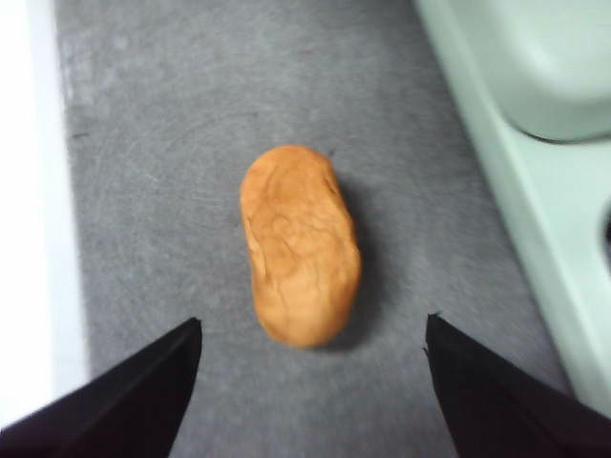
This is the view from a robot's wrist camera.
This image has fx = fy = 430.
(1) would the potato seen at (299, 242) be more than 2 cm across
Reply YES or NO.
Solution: YES
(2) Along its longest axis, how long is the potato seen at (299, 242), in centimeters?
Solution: around 9.0 cm
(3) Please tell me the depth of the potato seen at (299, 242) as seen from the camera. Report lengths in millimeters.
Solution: around 180 mm
